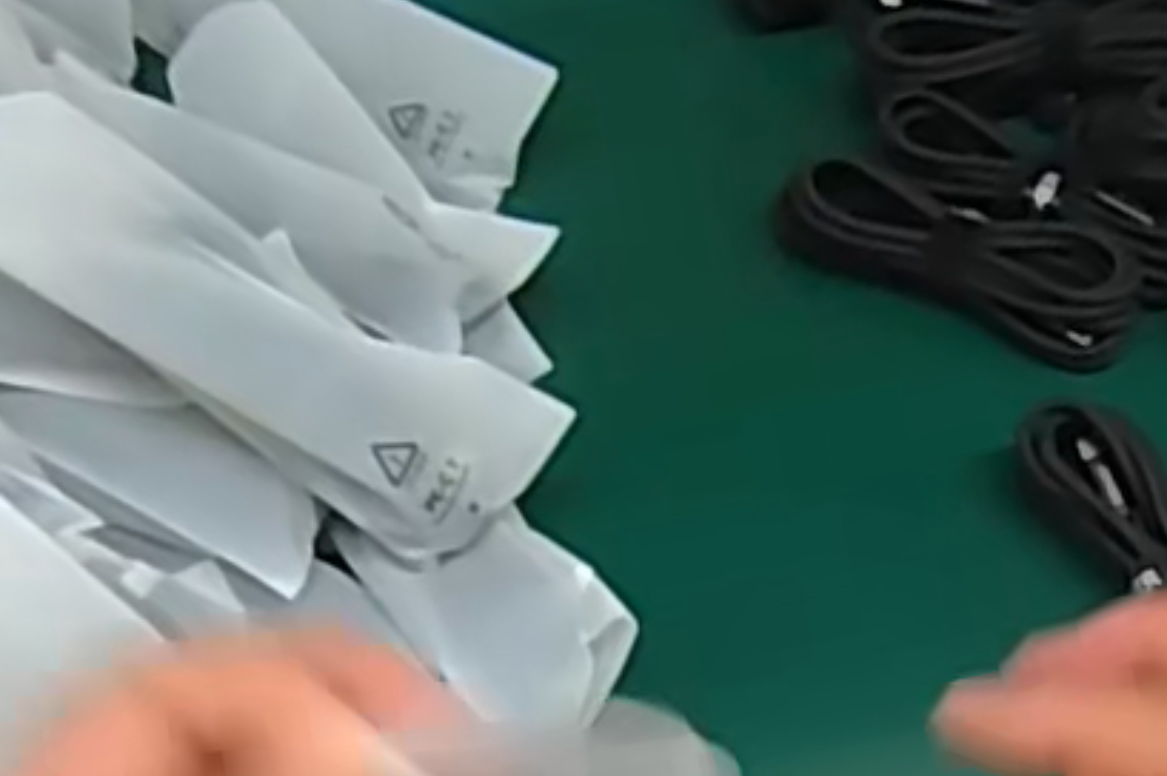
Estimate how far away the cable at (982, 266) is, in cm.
48.8
